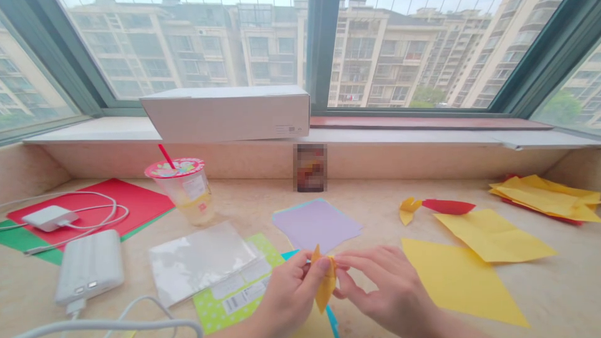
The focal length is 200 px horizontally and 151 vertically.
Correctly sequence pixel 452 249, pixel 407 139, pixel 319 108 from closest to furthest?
pixel 452 249 → pixel 407 139 → pixel 319 108

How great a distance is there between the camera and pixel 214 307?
0.27 metres

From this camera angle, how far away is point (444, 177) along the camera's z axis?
63.6 centimetres

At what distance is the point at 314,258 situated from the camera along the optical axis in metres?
0.25

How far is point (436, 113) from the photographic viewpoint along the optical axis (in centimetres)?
76.1

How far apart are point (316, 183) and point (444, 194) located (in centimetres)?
36.2

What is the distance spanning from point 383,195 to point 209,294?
47.2 cm

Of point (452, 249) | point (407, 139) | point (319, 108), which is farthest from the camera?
point (319, 108)

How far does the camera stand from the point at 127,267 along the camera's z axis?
0.32 meters

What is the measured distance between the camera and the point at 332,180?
0.62m

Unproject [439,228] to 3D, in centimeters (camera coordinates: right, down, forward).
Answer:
(30.0, 16.9, 41.2)

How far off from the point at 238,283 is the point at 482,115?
1.05 metres

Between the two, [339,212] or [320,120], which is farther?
[320,120]

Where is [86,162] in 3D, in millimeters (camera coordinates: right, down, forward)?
(-602, -22, 564)

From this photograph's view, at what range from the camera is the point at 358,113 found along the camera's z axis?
75.7cm

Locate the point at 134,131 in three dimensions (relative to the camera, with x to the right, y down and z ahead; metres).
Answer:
(-0.483, -0.142, 0.588)

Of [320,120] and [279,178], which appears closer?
[279,178]

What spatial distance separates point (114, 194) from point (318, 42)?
811 millimetres

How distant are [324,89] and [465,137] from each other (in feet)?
1.55

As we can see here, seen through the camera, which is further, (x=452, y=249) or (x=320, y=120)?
(x=320, y=120)

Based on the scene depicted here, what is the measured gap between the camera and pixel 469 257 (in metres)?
0.34

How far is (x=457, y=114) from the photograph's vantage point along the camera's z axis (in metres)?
0.76

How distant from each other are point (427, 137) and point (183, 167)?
632 millimetres
